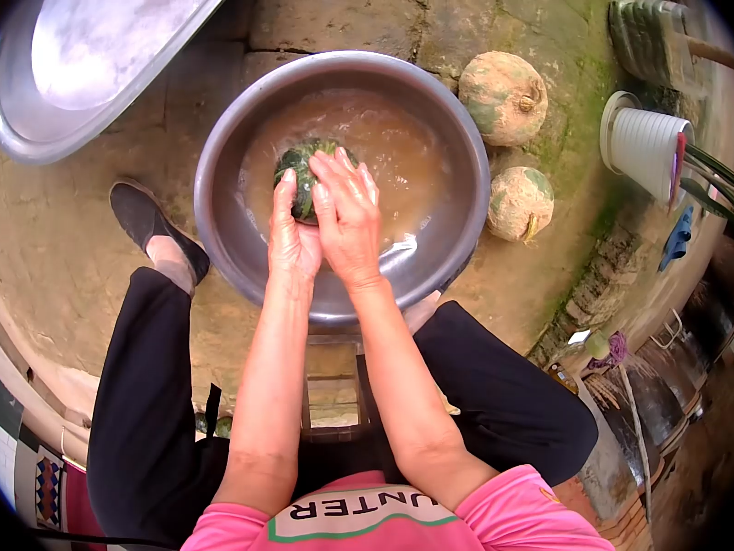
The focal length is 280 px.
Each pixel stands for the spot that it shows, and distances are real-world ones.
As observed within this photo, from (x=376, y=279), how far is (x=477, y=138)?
0.214 metres

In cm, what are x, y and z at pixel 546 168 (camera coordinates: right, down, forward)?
(36.5, -21.3, 45.6)

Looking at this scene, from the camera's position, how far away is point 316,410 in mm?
841

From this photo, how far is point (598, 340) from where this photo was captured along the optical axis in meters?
0.712

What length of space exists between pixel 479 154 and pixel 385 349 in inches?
10.44

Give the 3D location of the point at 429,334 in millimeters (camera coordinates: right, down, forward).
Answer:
(96, 91, 423)

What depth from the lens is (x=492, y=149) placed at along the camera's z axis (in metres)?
0.425

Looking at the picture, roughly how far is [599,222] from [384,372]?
0.725 m

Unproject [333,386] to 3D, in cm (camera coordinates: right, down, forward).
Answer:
(-9.7, 32.1, 77.1)

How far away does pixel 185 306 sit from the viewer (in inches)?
12.93

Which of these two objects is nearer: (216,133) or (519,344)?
(216,133)

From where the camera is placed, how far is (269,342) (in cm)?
29.2

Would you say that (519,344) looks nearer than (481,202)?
No

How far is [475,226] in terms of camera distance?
380mm

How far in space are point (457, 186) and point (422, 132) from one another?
3.82 inches

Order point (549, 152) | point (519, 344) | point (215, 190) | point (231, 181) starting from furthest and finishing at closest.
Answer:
point (519, 344) → point (549, 152) → point (231, 181) → point (215, 190)

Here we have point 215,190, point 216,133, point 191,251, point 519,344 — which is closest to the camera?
point 216,133

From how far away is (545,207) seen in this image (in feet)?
1.340

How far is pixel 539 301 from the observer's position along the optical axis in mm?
721

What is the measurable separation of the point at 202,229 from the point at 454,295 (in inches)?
20.57

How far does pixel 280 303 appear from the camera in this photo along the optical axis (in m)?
0.306

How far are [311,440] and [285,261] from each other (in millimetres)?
325

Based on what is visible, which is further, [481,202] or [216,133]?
[481,202]
